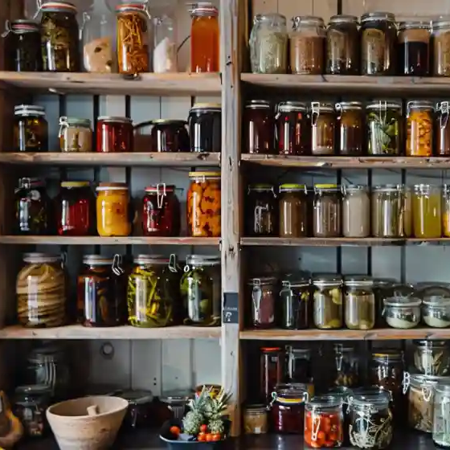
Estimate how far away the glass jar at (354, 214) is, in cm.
221.9
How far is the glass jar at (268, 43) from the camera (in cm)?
215.8
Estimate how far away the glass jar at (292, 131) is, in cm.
219.7
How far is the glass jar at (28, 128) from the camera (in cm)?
221.3
